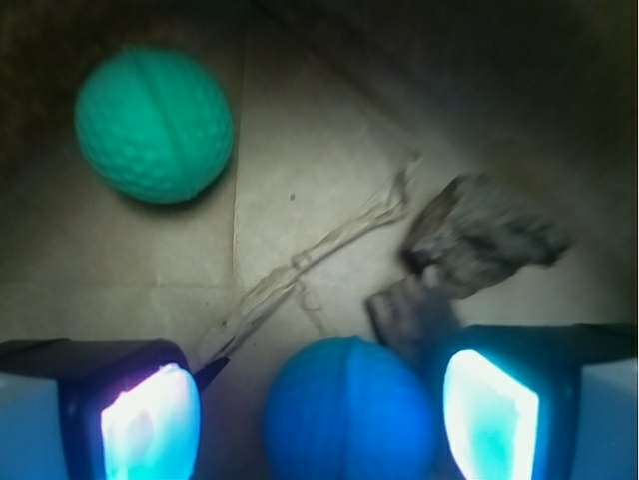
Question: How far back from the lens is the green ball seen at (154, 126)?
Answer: 74 mm

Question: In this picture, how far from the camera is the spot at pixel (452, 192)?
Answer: 88 mm

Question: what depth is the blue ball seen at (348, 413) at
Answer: 64 mm

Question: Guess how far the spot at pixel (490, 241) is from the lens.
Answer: 81 mm

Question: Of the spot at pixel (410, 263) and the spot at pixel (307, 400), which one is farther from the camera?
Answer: the spot at pixel (410, 263)

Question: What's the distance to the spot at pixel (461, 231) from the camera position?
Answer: 82 mm

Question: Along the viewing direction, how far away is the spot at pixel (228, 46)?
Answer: 115 mm

